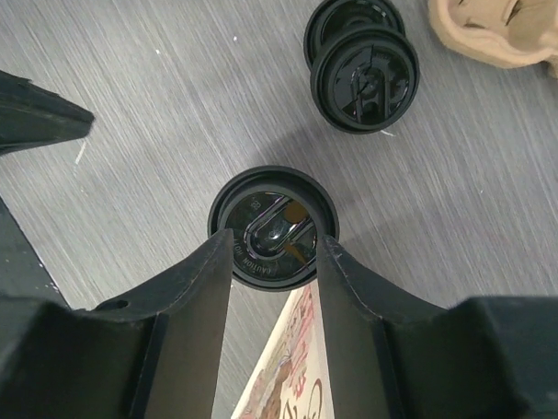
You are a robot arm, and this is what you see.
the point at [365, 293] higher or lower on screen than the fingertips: lower
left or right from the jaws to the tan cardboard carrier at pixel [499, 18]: right
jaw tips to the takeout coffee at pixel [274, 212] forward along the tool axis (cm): 6.0
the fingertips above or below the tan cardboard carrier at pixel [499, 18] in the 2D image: below
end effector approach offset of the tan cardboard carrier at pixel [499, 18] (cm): 22.5
